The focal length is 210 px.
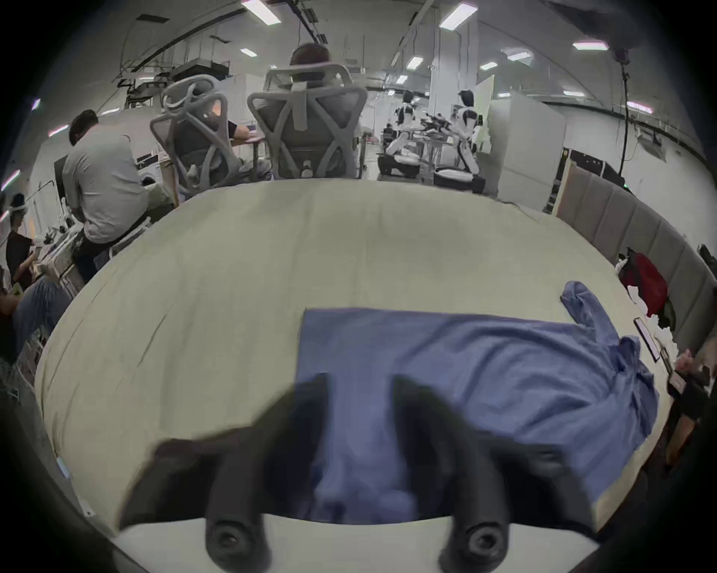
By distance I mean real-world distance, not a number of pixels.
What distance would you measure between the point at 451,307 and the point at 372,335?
0.128 metres

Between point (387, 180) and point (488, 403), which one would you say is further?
point (387, 180)

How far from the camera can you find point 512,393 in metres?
0.177

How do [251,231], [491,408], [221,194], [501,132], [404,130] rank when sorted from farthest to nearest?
[404,130]
[501,132]
[221,194]
[251,231]
[491,408]

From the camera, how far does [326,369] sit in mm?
208

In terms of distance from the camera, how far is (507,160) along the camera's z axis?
2.122 meters

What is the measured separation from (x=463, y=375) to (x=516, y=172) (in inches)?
132.27

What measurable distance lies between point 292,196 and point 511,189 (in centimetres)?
317.5

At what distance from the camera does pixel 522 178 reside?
2193 mm

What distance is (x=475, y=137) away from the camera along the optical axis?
212.3 centimetres

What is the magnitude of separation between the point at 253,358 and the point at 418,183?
131.59 inches

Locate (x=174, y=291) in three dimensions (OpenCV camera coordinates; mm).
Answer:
(-327, 8, 282)

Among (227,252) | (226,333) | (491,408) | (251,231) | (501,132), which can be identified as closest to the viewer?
(491,408)

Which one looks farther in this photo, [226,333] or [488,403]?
[226,333]

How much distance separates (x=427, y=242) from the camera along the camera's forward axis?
0.432 m

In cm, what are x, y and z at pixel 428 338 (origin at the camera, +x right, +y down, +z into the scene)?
(8.2, 6.1, 23.9)

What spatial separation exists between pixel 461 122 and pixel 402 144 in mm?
1216

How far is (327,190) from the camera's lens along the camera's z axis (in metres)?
0.713

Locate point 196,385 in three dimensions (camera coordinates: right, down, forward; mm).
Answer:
(-180, 109, 173)

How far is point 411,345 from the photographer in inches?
9.12

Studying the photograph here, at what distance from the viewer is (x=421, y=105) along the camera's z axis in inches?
178.04

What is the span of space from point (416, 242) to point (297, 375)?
347 millimetres
